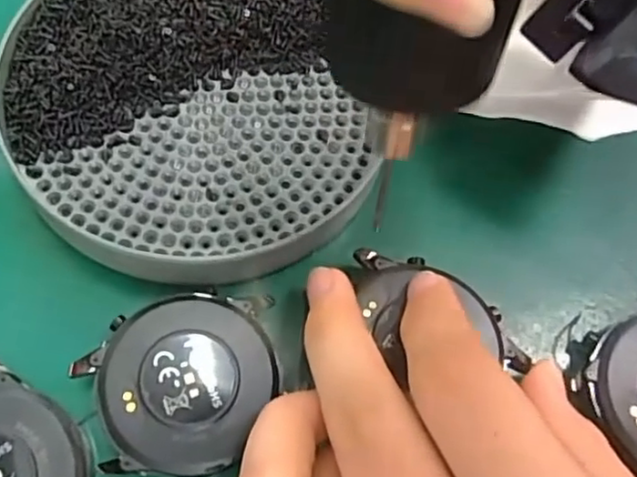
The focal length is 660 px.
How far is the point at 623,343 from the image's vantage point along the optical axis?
179 millimetres

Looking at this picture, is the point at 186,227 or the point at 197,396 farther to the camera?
the point at 186,227

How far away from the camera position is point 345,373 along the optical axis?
0.463 ft

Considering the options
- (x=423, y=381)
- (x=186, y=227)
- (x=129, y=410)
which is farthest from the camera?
(x=186, y=227)

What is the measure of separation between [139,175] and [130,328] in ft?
0.150

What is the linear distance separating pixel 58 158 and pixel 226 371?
78 millimetres

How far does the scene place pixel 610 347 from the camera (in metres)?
0.179

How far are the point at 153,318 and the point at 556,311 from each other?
0.119 m

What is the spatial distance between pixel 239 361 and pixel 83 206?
2.44 inches

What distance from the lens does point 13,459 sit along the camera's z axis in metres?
0.145

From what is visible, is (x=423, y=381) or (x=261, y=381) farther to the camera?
(x=261, y=381)

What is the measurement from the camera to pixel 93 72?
0.615 ft

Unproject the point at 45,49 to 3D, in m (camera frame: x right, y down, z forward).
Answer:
(-0.082, -0.056, 0.189)

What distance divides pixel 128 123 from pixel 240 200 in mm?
41

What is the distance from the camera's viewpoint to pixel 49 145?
181 millimetres

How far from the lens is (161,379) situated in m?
0.157

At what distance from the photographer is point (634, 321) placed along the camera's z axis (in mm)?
183

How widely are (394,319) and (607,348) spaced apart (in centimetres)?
5.7

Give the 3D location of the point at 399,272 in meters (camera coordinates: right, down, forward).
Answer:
(0.021, 0.009, 0.179)

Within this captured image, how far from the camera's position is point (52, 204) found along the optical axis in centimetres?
17.6

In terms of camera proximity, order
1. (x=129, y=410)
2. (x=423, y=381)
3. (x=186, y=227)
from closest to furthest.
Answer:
(x=423, y=381), (x=129, y=410), (x=186, y=227)

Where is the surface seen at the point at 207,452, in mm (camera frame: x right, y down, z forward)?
(-27, 51, 153)
